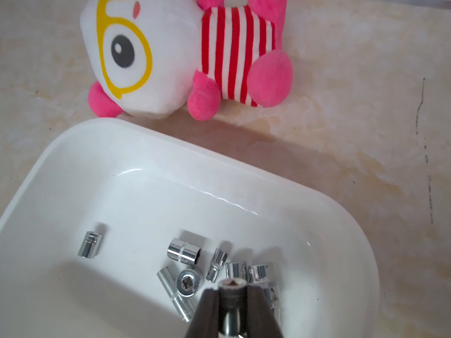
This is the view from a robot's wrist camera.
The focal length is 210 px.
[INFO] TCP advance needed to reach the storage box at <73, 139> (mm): 105
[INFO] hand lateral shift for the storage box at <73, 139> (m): 0.128 to the left
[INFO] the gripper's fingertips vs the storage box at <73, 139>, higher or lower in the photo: lower
